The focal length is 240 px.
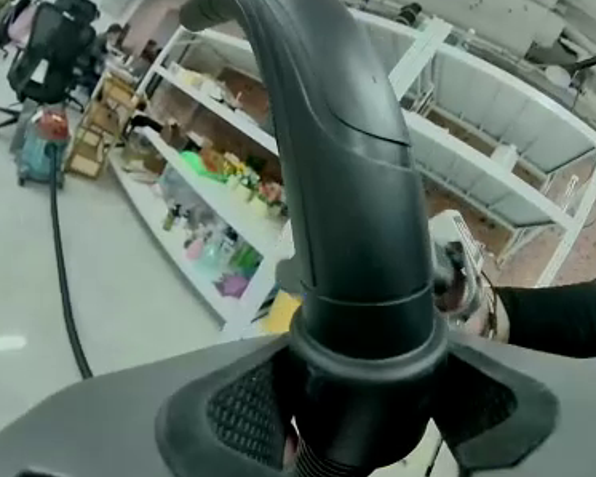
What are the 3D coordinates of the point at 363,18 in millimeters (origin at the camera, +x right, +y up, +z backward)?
(287, 1190, -967)

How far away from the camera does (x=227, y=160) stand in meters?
1.92

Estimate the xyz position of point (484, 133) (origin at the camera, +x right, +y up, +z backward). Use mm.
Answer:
(1195, 686, -1170)

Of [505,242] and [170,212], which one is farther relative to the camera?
[170,212]

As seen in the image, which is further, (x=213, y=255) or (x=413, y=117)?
(x=213, y=255)

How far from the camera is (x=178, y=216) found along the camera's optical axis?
5.212ft

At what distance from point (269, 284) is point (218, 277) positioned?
449mm

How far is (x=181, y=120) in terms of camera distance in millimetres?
2503

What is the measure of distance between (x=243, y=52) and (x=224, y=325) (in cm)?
174.0

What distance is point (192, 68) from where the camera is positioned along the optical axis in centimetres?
248.6

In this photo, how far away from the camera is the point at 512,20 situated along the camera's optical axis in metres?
0.75

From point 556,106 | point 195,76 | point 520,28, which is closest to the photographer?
point 556,106

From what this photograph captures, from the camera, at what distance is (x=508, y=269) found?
1.21 m

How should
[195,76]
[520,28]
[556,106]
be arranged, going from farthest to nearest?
[195,76] > [520,28] > [556,106]

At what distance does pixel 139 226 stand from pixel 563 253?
2.48 metres

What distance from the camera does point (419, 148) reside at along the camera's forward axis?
3.721 ft

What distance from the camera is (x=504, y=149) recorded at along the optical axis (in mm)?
861

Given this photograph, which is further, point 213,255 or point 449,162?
point 213,255

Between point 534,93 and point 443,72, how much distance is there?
0.50 metres

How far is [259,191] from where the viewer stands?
1517mm

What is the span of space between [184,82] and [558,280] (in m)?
3.09

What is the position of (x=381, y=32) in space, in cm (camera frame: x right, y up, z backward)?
(39.3, 112.5, -98.8)

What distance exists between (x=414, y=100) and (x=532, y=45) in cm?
94.3
